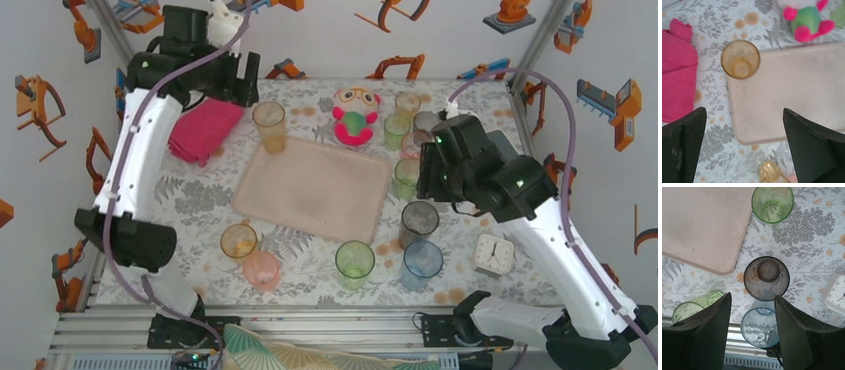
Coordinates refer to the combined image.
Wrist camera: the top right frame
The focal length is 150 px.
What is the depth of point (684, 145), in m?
0.10
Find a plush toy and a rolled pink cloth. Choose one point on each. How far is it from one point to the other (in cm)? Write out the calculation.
Plush toy: pixel (807, 19), depth ≈ 39.1 cm
Rolled pink cloth: pixel (670, 72), depth ≈ 37.8 cm
Offset in the image plane ≈ 38.3 cm
Depth offset = 39.1 - 37.8 = 1.3 cm
Straight-line distance = √(offset in the image plane² + depth offset²) = √(38.3² + 1.3²) = 38.3 cm
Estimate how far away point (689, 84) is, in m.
0.40
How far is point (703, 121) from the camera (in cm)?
14.0
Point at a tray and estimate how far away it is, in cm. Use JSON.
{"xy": [798, 91], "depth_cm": 45.4}
